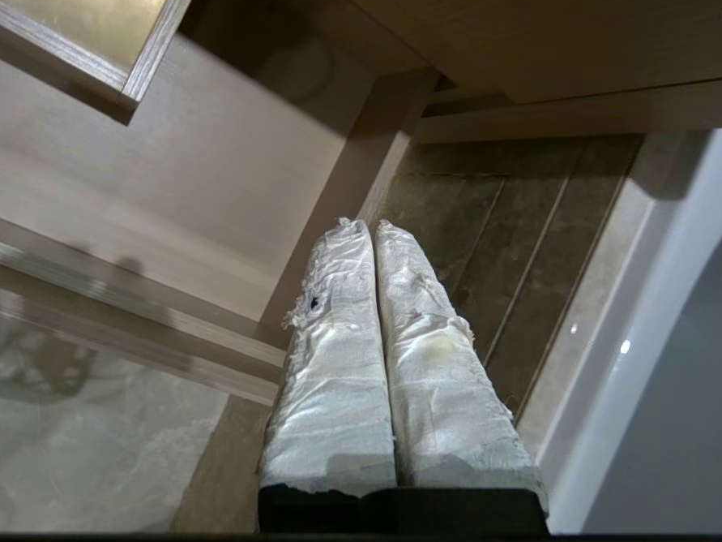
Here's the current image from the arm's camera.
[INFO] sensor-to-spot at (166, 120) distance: 53.3 centimeters
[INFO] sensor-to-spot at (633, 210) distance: 44.2 centimeters
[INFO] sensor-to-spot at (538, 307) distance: 46.1 centimeters
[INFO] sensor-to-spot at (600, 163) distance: 45.3 centimeters
